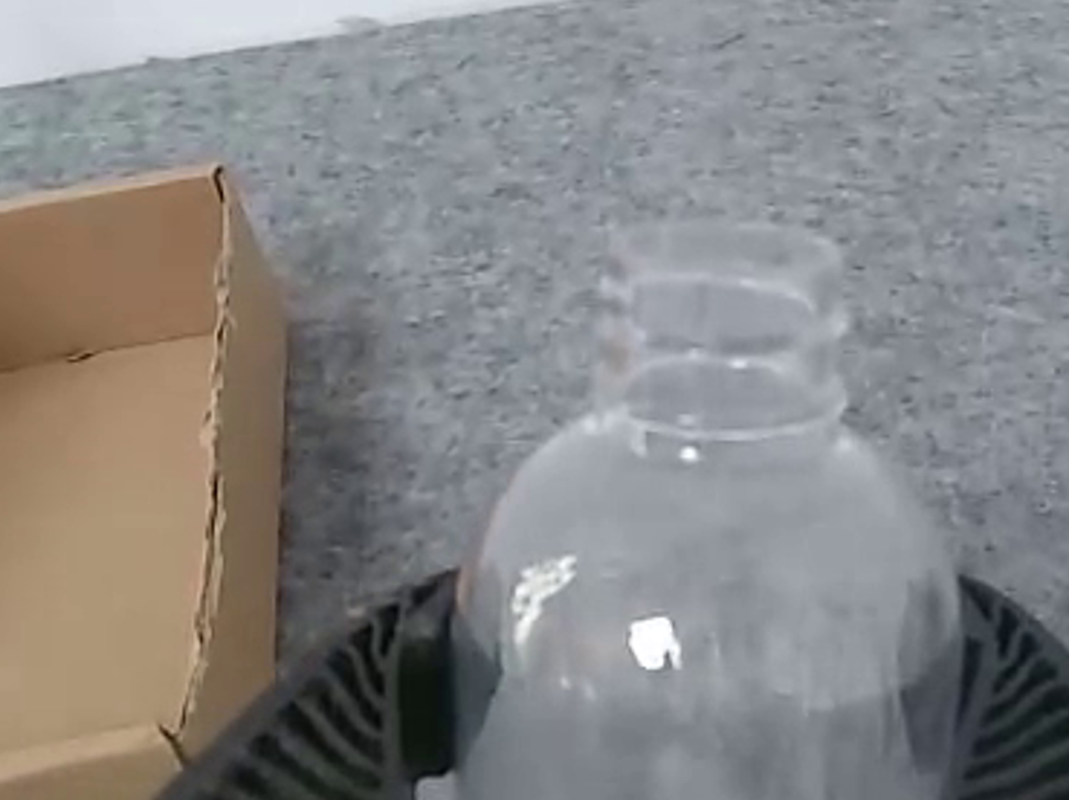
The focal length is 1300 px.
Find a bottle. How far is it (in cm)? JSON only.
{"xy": [705, 630], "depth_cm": 10.7}
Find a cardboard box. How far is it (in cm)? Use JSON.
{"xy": [47, 369], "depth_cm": 35.1}
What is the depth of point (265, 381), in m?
0.314
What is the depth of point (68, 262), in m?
0.331
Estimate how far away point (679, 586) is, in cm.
10.8
